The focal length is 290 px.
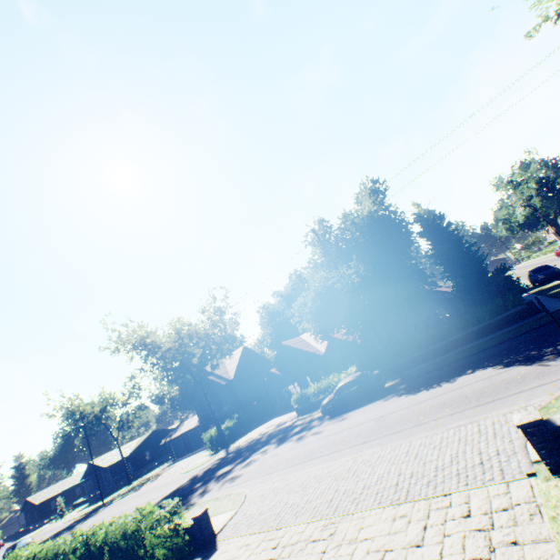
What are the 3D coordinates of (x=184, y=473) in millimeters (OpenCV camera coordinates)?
(-9718, 19467, 29493)

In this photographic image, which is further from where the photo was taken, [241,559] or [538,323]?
[538,323]

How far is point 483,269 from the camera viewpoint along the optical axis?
833 inches

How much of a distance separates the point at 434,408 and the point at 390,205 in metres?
15.8

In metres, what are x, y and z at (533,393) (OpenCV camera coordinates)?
(7.35, 3.28, 8.60)

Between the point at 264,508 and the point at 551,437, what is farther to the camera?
the point at 264,508

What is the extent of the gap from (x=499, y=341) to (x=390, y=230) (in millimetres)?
9146

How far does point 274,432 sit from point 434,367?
48.0ft

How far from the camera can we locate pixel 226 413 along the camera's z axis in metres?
44.4

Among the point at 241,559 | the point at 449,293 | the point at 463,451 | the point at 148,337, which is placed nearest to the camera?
the point at 463,451

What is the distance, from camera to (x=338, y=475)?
386 inches

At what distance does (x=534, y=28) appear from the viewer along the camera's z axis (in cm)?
2175

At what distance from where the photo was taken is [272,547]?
776 cm

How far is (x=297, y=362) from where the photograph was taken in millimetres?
37806

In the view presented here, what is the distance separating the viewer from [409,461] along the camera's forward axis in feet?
27.2

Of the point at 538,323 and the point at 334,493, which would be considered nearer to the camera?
the point at 334,493

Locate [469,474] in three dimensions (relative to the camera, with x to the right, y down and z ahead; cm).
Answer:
(416, 426, 652)

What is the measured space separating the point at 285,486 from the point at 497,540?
27.6ft

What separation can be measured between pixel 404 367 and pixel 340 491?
48.4 feet

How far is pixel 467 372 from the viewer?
1380 centimetres

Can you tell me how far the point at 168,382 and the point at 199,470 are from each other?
53779mm

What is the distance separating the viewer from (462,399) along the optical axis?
428 inches

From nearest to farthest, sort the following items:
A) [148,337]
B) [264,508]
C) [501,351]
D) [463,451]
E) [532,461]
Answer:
[532,461] → [463,451] → [264,508] → [501,351] → [148,337]
